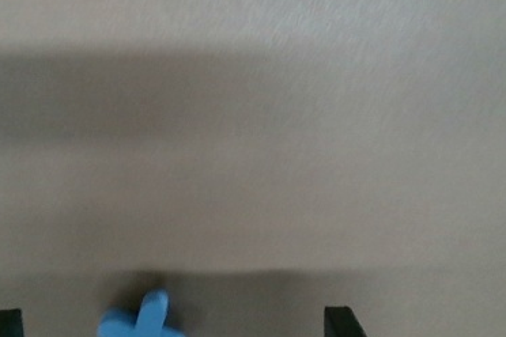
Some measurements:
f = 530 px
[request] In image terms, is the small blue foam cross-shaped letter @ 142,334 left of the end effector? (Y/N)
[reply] Y
